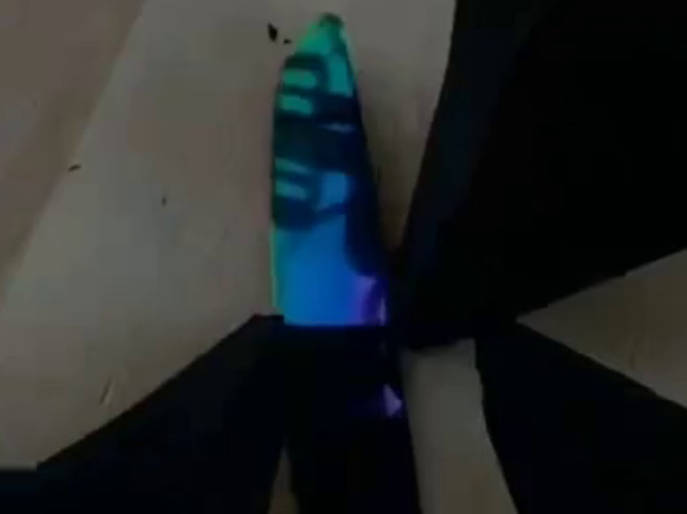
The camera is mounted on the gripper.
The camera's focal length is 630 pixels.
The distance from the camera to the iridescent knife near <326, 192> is 10.0 cm.
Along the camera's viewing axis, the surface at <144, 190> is 9.9 cm out.
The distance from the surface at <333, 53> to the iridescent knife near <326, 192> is 2.6 cm.
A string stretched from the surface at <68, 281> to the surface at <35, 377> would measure 1.5 cm.
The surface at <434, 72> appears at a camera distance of 11.7 cm.
